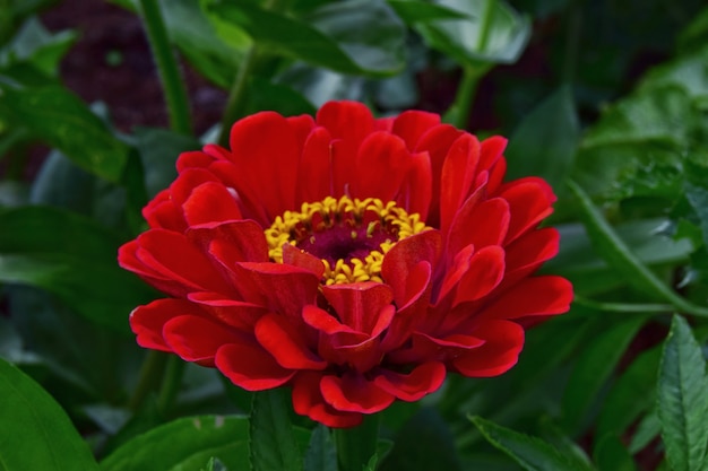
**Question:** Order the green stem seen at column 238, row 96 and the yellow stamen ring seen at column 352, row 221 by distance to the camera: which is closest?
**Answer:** The yellow stamen ring.

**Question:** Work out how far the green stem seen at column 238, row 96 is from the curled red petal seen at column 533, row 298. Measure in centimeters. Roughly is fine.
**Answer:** 16cm.

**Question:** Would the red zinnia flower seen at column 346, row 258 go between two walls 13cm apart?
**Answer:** Yep.

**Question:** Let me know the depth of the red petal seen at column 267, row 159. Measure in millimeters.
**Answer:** 295mm.

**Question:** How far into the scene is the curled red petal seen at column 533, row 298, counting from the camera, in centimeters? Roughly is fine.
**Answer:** 27cm.

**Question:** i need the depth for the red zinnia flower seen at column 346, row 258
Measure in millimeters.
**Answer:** 289mm.

